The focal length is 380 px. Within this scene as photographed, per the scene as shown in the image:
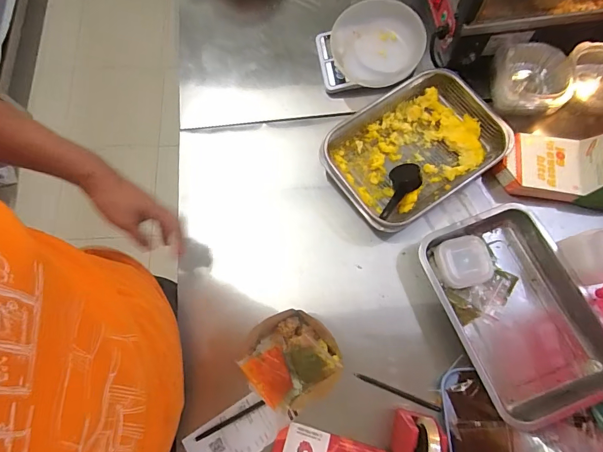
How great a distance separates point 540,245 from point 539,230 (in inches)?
1.12

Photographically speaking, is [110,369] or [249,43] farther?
[249,43]

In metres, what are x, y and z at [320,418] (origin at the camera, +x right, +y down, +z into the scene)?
(0.030, 0.307, 0.605)

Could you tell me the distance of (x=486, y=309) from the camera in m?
0.628

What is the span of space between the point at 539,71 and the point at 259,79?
0.545 m

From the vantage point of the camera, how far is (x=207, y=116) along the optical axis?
0.800 meters

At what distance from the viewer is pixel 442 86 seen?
2.343 feet

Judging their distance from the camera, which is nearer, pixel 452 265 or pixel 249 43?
pixel 452 265

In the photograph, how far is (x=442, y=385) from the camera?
60.4cm

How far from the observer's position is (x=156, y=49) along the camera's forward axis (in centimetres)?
213.7

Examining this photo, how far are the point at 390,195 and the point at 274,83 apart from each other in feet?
1.127

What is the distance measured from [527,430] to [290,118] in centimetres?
64.7

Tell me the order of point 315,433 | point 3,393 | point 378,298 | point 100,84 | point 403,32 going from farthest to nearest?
point 100,84, point 403,32, point 378,298, point 315,433, point 3,393

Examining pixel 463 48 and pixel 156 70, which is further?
pixel 156 70

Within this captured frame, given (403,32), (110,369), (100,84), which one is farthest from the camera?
(100,84)

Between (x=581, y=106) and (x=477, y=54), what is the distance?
0.223 metres

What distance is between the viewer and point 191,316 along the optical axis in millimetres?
739

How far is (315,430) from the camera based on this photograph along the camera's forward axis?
59.2 cm

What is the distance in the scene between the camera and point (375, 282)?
0.653 metres

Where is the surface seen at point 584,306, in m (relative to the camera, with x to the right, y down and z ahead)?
(0.453, 0.129, 0.606)

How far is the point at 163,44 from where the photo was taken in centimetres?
209.4

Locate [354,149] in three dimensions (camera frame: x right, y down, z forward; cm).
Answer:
(10.0, -14.5, 71.6)

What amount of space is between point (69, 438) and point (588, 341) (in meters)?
0.700
